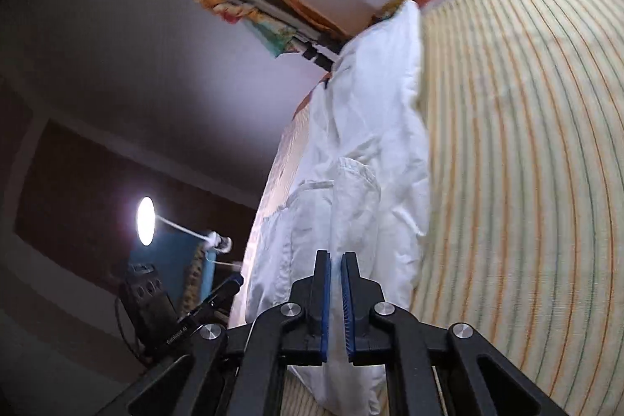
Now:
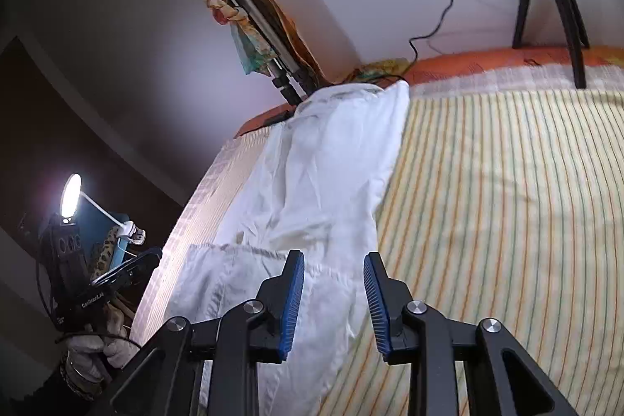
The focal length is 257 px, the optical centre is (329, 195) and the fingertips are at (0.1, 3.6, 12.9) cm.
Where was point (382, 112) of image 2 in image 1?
[399, 30]
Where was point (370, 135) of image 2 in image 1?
[394, 51]
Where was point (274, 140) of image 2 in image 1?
[318, 100]
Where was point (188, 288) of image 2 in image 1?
[265, 256]
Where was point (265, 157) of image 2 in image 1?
[314, 116]
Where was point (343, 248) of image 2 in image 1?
[393, 150]
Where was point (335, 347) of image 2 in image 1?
[401, 250]
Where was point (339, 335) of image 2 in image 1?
[403, 235]
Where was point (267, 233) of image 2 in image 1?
[326, 171]
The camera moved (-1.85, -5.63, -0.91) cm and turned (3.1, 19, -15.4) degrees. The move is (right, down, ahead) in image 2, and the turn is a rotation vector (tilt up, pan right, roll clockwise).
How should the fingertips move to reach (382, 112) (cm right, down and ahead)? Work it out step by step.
Same point in image 1: (399, 30)
Lens distortion: too large to triangulate
Depth by eye ≈ 24.9 cm
Right of the camera ≈ 5.4 cm
Down from the camera ≈ -8.5 cm
Offset = (right, down, depth) - fingertips = (5.4, -8.5, 24.9) - (0.1, 3.6, 12.9) = (5.3, -12.1, 12.0) cm
Would the fingertips close on that exact spot? no
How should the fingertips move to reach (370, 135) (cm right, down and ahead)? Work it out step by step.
Same point in image 1: (394, 51)
Lens distortion: too large to triangulate
Depth by eye ≈ 23.5 cm
Right of the camera = (x - centre x) × depth / focal length = (370 - 329) × 23.5 / 257 = 3.7 cm
Down from the camera = (y - centre y) × depth / focal length = (135 - 195) × 23.5 / 257 = -5.5 cm
Offset = (right, down, depth) - fingertips = (3.7, -5.5, 23.5) - (0.1, 3.6, 12.9) = (3.6, -9.1, 10.6) cm
Would the fingertips close on that exact spot? no
